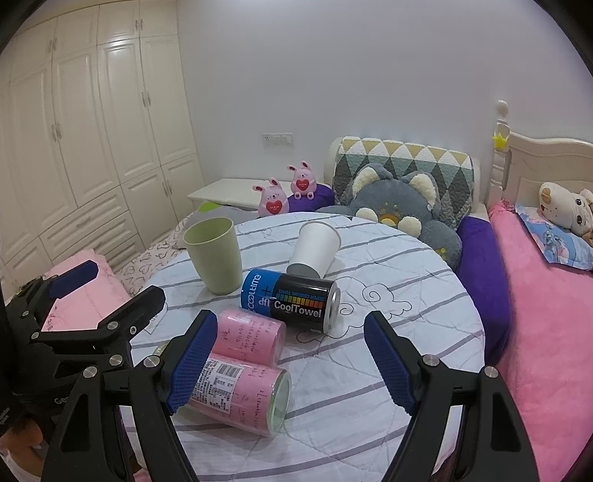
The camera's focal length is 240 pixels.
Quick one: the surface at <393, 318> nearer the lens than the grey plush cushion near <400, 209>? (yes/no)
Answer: Yes.
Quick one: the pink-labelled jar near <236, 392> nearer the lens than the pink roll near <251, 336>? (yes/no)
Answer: Yes.
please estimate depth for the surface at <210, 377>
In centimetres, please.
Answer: 16.4 centimetres.
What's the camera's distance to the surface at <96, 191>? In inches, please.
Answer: 48.3 inches.
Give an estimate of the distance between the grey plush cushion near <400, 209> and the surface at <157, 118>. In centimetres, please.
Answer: 189.3 centimetres.
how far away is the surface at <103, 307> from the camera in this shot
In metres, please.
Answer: 0.598 metres.
